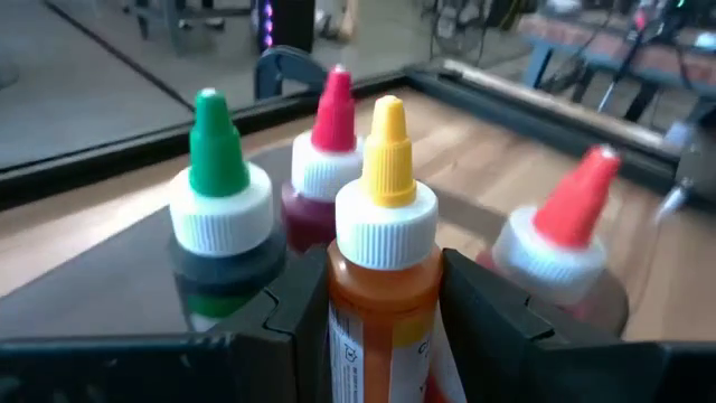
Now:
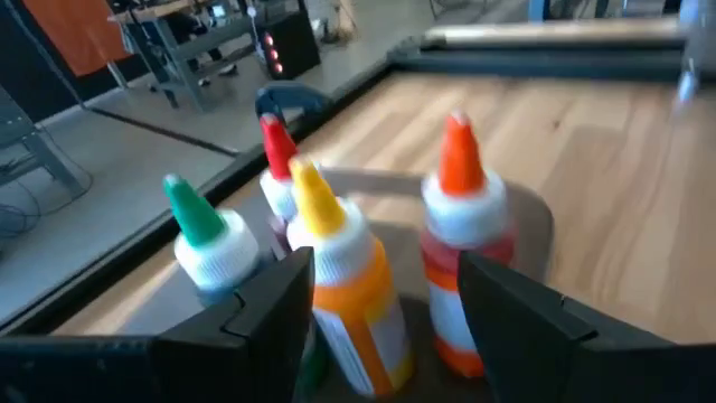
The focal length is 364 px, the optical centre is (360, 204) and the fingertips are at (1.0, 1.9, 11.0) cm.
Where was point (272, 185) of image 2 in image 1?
[306, 150]
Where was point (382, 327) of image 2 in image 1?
[406, 359]
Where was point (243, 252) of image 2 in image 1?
[259, 223]
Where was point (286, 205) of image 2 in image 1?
[313, 179]
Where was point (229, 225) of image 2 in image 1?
[252, 181]
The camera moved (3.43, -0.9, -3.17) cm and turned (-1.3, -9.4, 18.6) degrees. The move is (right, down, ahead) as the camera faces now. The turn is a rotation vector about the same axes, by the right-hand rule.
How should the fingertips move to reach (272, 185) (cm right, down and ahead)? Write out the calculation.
In image 1: (306, 150)
Lens distortion: small
Corrected for the turn = (306, 150) rotated by (1.3, 9.4, -18.6) degrees = (349, 153)
Parallax in x = 349 - 272 = 77 px
Pixels from centre = 349 - 360 = -11 px
Depth = (focal length * move right - pixels from centre * move ahead) / parallax = (364 * 3.43 - (-11) * (-3.17)) / 77 = (1248.52 - 34.87) / 77 = 1213.65 / 77 = 15.8 cm
Right of the camera = (x - centre x) * depth / focal length = (272 - 360) * 15.8 / 364 = -3.8 cm
Down from the camera = (y - centre y) * depth / focal length = (185 - 204) * 15.8 / 364 = -0.8 cm
From the fingertips = (right, down, depth) - fingertips = (-3.8, -0.8, 15.8) - (1.0, 1.9, 11.0) = (-4.8, -2.7, 4.8) cm
Between the fingers? no
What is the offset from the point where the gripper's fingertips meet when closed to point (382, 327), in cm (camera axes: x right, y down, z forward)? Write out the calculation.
In image 1: (406, 359)
Lens distortion: small
Corrected for the turn = (406, 359) rotated by (1.3, 9.4, -18.6) degrees = (515, 323)
Parallax in x = 515 - 382 = 133 px
Pixels from centre = 515 - 360 = 155 px
Depth = (focal length * move right - pixels from centre * move ahead) / parallax = (364 * 3.43 - 155 * (-3.17)) / 133 = (1248.52 - (-491.35)) / 133 = 1739.87 / 133 = 13.1 cm
Right of the camera = (x - centre x) * depth / focal length = (382 - 360) * 13.1 / 364 = 0.8 cm
Down from the camera = (y - centre y) * depth / focal length = (327 - 204) * 13.1 / 364 = 4.4 cm
From the fingertips = (right, down, depth) - fingertips = (0.8, 4.4, 13.1) - (1.0, 1.9, 11.0) = (-0.2, 2.5, 2.1) cm
Between the fingers? no
